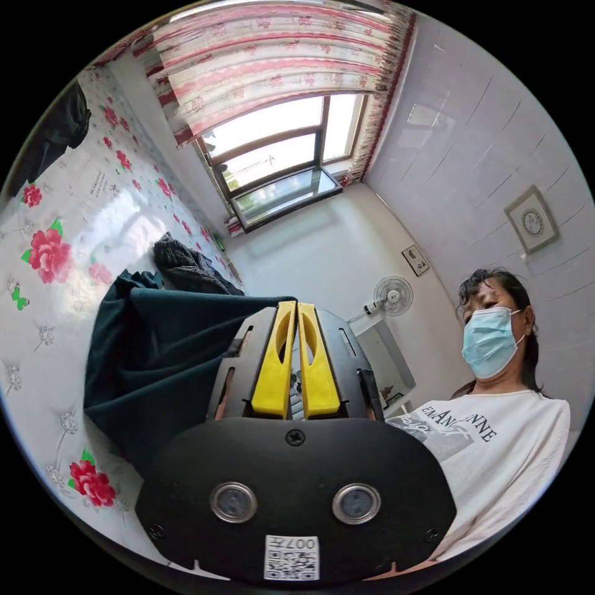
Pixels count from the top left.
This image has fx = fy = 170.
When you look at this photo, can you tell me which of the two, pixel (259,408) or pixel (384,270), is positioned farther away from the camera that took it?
pixel (384,270)
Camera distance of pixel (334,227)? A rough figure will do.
9ft
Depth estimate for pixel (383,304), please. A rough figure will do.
8ft
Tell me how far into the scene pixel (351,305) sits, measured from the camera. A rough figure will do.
8ft
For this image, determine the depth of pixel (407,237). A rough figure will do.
9ft
